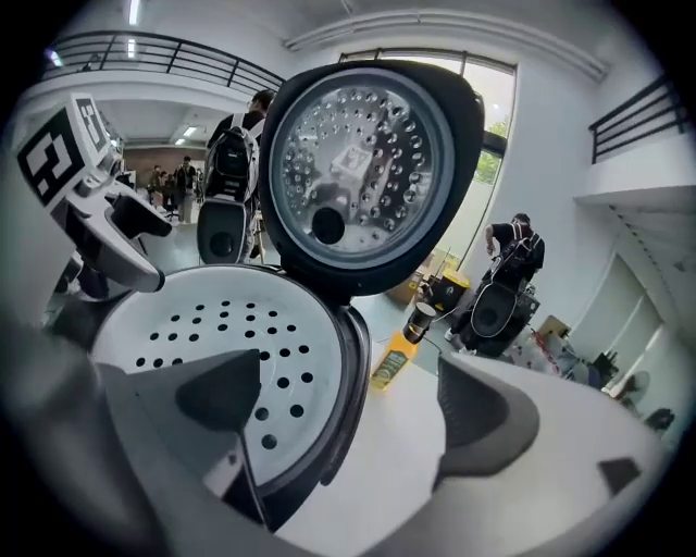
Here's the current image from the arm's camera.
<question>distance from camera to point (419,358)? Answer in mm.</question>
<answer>about 1347 millimetres</answer>
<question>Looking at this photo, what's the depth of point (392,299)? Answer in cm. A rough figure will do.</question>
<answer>about 212 centimetres</answer>
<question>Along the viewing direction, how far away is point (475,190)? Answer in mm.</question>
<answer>about 1970 millimetres</answer>
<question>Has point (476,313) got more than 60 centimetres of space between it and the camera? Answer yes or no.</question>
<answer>yes</answer>
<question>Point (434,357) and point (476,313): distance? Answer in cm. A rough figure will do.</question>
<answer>about 60 centimetres</answer>
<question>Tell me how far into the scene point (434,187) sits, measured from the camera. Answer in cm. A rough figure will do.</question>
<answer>about 12 centimetres</answer>
